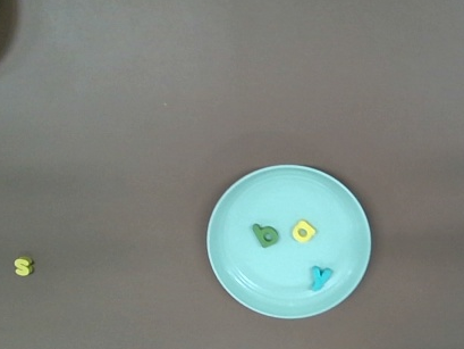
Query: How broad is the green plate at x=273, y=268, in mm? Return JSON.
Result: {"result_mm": 198}
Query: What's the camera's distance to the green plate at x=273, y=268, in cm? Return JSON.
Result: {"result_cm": 56.4}
